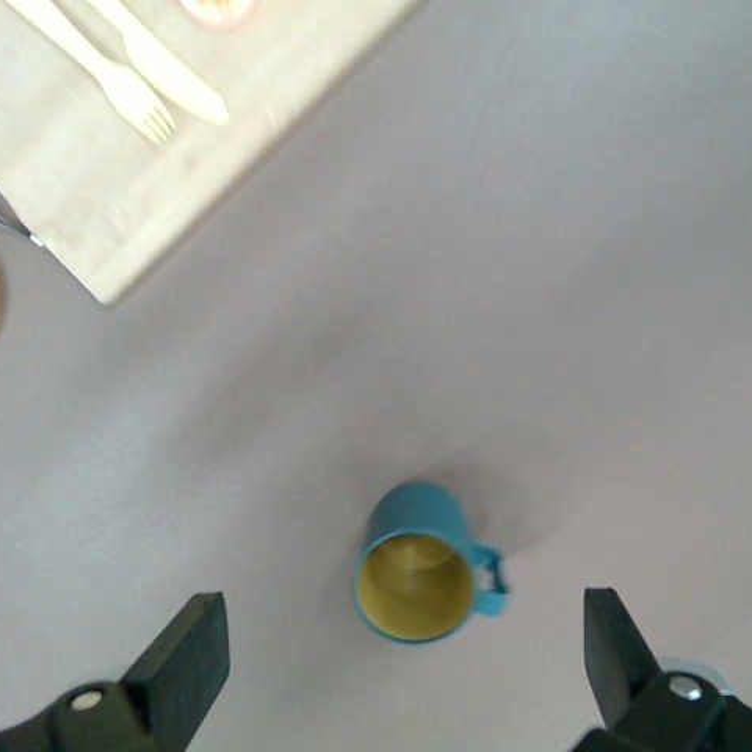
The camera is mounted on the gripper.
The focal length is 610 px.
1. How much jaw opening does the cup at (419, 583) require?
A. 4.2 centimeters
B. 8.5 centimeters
B
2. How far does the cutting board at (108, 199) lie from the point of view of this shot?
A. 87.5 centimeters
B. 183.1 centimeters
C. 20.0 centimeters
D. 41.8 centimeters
D
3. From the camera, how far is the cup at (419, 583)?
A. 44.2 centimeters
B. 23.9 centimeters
A
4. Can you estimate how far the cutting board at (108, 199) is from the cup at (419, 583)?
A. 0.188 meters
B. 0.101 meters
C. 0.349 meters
C
